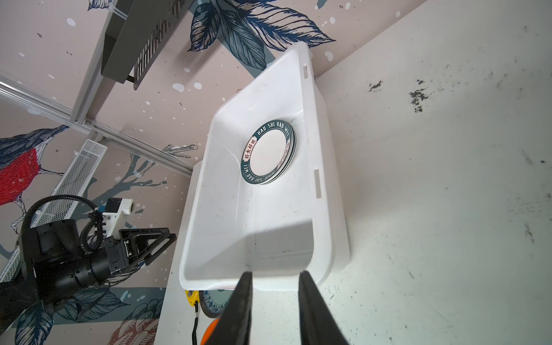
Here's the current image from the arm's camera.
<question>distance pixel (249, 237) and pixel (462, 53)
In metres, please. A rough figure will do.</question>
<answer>0.54 m</answer>
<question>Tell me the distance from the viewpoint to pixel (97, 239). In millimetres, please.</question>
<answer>369 mm</answer>
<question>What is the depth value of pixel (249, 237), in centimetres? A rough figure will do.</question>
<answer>48 cm</answer>
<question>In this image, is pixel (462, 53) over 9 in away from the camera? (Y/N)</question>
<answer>Y</answer>
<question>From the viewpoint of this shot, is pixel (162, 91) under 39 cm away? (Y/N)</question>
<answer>N</answer>
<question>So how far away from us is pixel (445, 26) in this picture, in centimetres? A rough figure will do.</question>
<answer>36 cm</answer>
